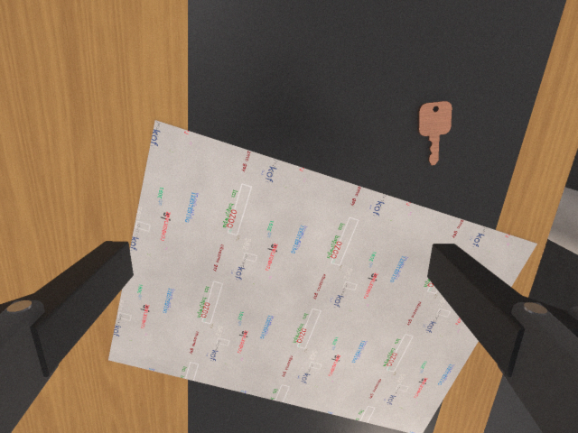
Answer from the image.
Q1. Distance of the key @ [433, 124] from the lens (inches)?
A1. Roughly 9 inches

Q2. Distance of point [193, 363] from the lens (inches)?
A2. Roughly 12 inches

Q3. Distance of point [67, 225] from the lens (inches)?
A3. Roughly 10 inches

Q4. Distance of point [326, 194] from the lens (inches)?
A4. Roughly 10 inches

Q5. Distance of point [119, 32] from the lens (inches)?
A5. Roughly 8 inches

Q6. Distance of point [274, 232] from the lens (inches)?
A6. Roughly 10 inches

